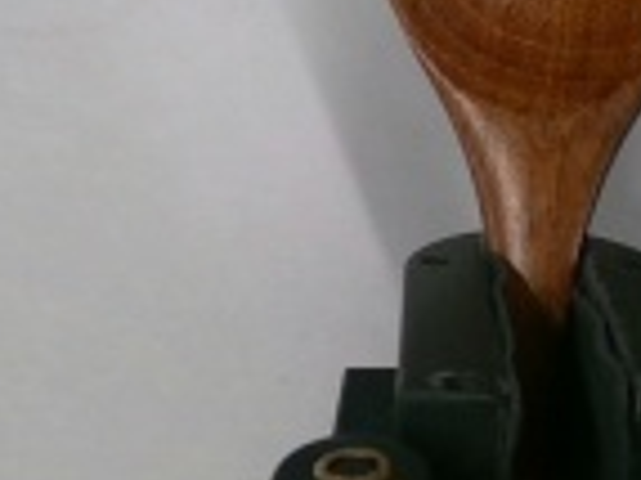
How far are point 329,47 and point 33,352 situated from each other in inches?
2.21

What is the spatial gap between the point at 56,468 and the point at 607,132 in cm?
8.5

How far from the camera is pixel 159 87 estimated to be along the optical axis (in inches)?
5.33

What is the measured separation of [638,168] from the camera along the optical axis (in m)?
0.125

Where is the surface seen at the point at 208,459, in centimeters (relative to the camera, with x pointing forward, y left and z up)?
(12.7, 1.4, -2.8)

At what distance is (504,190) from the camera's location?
0.084 meters

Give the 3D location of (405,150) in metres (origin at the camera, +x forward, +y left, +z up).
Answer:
(0.129, -0.012, 0.012)

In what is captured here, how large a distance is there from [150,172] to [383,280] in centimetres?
3.4

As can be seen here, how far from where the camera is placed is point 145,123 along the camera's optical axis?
0.135 meters

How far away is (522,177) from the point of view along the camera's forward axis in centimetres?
8.3

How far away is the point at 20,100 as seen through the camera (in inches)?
5.42

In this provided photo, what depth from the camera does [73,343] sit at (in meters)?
0.132

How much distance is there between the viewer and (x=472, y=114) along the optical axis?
0.274 ft

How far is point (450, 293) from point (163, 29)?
2.78 inches

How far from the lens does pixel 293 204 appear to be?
130mm

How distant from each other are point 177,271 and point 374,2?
0.147ft

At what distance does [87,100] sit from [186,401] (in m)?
0.043

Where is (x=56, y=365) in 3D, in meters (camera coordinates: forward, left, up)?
(0.132, 0.034, -0.016)
